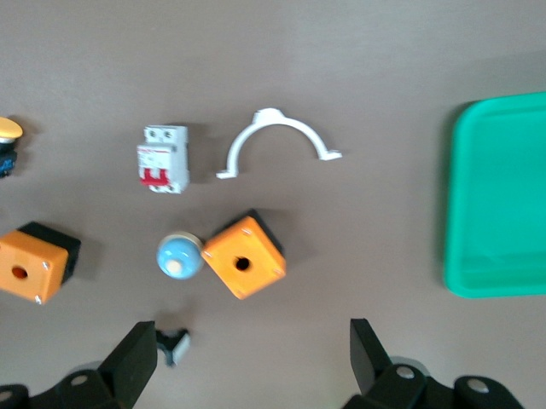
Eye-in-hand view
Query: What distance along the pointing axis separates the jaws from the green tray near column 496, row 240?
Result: 28.0cm
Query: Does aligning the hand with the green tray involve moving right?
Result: yes
